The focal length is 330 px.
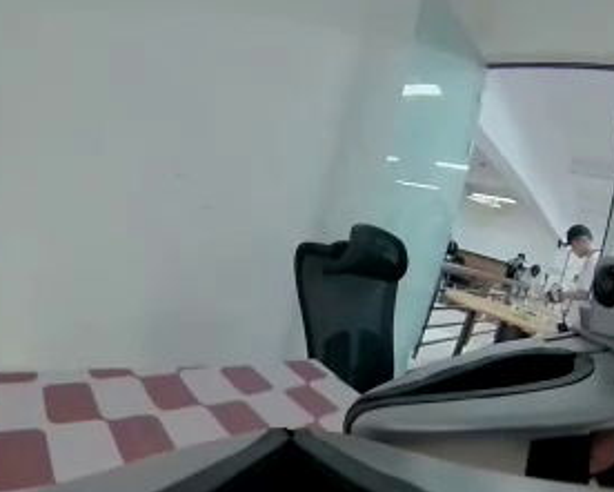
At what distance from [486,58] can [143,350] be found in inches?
92.30

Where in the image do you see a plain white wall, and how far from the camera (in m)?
(21, 96), 0.636 m

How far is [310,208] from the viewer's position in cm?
130.3

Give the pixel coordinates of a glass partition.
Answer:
(434, 150)

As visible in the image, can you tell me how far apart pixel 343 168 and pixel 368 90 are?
13.67 inches

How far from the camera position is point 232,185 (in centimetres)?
107.5

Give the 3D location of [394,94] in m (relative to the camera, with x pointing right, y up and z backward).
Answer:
(0.394, 0.676, -1.426)

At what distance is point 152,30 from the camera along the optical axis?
0.794m

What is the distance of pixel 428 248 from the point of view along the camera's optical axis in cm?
187.4

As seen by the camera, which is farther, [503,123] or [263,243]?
[503,123]

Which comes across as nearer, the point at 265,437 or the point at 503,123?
the point at 265,437

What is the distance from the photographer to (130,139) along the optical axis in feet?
2.758

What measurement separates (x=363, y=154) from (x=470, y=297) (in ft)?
5.720

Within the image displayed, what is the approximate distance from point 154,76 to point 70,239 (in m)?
0.509

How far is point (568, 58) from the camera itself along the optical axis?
4.844 feet

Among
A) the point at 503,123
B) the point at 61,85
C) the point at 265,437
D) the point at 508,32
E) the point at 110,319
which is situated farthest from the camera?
the point at 503,123

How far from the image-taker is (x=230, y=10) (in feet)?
2.995

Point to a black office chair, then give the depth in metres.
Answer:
(350, 292), 1.075 metres

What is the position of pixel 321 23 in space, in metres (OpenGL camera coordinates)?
(0.060, 0.817, -1.120)

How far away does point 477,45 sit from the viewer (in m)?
1.713
